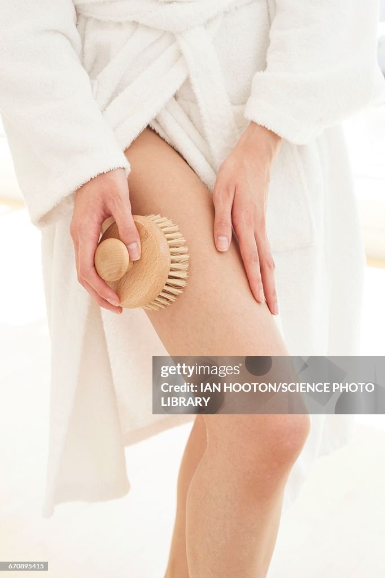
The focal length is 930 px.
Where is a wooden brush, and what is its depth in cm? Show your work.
Location: (151, 264)
Endpoints: (101, 235), (184, 288)
Size in the image = sqrt((184 - 101)^2 + (288 - 235)^2) = 98 px
Actual size: about 9.5 cm
Distance = focal length * actual size / size in the image = 930 * 9.5 / 98 = 90.2 cm
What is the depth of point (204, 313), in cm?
90.0
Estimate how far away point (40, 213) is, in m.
1.01
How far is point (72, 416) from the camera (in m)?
1.15
